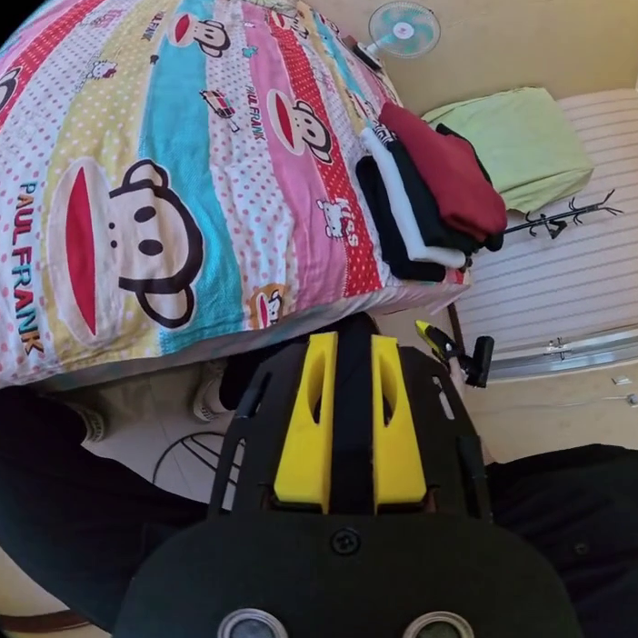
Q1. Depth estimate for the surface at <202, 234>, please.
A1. 28.6 cm

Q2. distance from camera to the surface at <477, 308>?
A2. 230.5 cm

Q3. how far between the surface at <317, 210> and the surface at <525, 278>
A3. 241.1 cm

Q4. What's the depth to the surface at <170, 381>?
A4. 75.6 cm

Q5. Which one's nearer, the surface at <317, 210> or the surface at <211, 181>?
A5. the surface at <211, 181>

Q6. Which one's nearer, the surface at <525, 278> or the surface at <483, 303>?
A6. the surface at <525, 278>

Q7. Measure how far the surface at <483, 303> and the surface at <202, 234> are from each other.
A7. 266.0 cm

